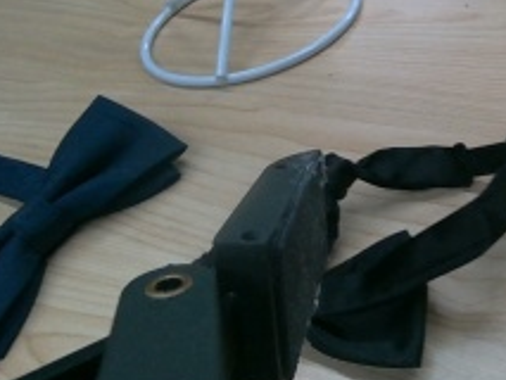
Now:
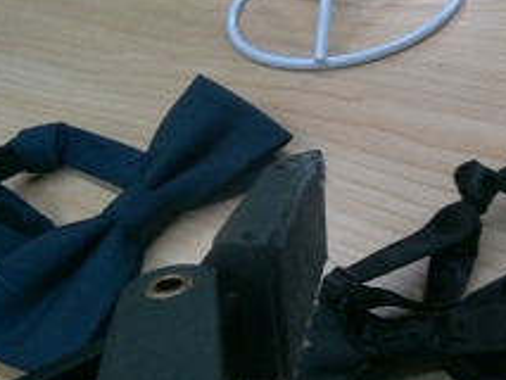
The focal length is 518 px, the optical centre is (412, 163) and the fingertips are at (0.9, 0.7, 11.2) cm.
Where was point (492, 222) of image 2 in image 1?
[358, 208]
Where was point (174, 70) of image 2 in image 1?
[89, 95]
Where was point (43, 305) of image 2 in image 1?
out of view
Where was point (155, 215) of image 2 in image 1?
[55, 225]
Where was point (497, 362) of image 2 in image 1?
[344, 323]
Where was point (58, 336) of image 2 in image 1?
out of view
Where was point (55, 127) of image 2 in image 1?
out of view
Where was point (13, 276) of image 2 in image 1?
out of view
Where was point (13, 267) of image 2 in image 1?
out of view
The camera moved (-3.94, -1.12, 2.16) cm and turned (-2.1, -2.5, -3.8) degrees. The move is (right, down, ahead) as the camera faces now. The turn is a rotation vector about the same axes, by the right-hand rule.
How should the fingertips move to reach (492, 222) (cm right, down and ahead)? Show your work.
Same point in image 1: (358, 208)
Lens distortion: small
Corrected for the turn = (358, 208) rotated by (2.1, 2.5, 3.8) degrees = (379, 186)
Parallax in x = 379 - 492 = -113 px
Pixels from centre = 379 - 412 = -33 px
Depth = (focal length * move right - pixels from centre * move ahead) / parallax = (518 * (-3.94) - (-33) * 2.16) / (-113) = (-2040.92 - (-71.28)) / (-113) = -1969.64 / (-113) = 17.4 cm
Right of the camera = (x - centre x) * depth / focal length = (492 - 412) * 17.4 / 518 = 2.7 cm
Down from the camera = (y - centre y) * depth / focal length = (222 - 163) * 17.4 / 518 = 2.0 cm
From the fingertips = (right, down, depth) - fingertips = (2.7, 2.0, 17.4) - (0.9, 0.7, 11.2) = (1.8, 1.3, 6.2) cm
Would the fingertips close on that exact spot? no
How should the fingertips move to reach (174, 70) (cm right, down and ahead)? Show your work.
Same point in image 1: (89, 95)
Lens distortion: small
Corrected for the turn = (89, 95) rotated by (2.1, 2.5, 3.8) degrees = (123, 57)
Parallax in x = 123 - 174 = -51 px
Pixels from centre = 123 - 412 = -289 px
Depth = (focal length * move right - pixels from centre * move ahead) / parallax = (518 * (-3.94) - (-289) * 2.16) / (-51) = (-2040.92 - (-624.24)) / (-51) = -1416.68 / (-51) = 27.8 cm
Right of the camera = (x - centre x) * depth / focal length = (174 - 412) * 27.8 / 518 = -12.8 cm
Down from the camera = (y - centre y) * depth / focal length = (70 - 163) * 27.8 / 518 = -5.0 cm
From the fingertips = (right, down, depth) - fingertips = (-12.8, -5.0, 27.8) - (0.9, 0.7, 11.2) = (-13.7, -5.7, 16.6) cm
Would the fingertips close on that exact spot? no
